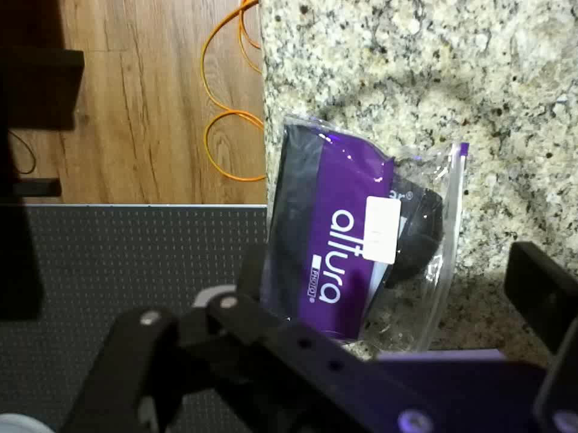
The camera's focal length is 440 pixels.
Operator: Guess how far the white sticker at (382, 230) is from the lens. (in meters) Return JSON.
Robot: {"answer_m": 0.339}
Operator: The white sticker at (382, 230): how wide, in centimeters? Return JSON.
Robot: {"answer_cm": 2.6}
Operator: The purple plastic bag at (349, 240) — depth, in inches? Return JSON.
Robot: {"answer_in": 13.8}
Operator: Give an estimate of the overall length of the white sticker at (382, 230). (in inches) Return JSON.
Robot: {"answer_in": 2.0}
